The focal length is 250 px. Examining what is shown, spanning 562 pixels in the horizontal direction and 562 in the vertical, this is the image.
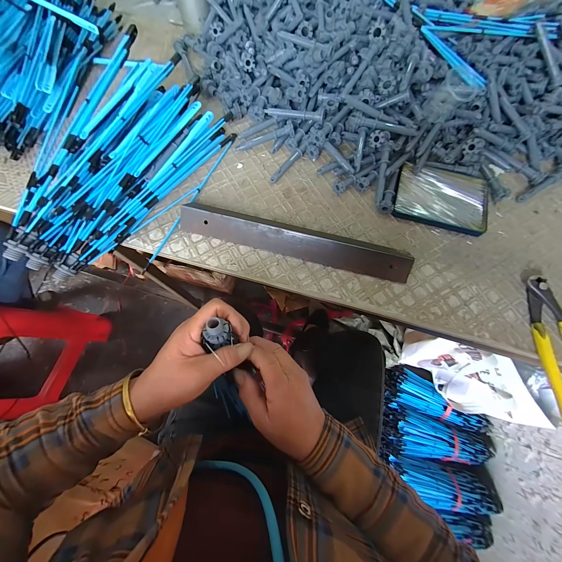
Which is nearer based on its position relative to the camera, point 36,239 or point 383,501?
point 383,501

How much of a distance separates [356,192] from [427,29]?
0.905ft

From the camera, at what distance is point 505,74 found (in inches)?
14.80

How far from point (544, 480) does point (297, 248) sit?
0.861 metres

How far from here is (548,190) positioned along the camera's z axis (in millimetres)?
380

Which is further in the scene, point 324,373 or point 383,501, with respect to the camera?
point 324,373

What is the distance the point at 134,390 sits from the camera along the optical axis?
23.7 cm

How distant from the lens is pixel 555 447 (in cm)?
61.4

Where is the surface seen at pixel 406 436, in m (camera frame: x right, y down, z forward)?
(0.373, 0.460, 0.755)

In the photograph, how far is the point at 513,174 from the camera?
1.310ft

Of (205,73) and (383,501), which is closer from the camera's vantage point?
(383,501)

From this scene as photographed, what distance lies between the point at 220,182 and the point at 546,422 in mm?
766

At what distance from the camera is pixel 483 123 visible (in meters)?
0.379

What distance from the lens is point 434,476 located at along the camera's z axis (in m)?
0.724

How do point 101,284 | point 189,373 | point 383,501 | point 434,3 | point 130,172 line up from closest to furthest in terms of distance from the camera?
point 189,373 < point 383,501 < point 130,172 < point 434,3 < point 101,284

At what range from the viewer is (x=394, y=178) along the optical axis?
379 millimetres

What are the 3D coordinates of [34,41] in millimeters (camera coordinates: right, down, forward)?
(-380, -369, 392)

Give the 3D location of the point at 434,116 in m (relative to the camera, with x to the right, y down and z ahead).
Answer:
(0.229, -0.245, 0.380)

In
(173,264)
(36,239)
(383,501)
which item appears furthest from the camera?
(173,264)

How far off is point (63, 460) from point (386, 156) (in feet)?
1.679

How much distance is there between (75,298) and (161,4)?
3.476 feet

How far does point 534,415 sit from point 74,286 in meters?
1.591

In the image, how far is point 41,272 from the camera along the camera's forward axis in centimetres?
111.5
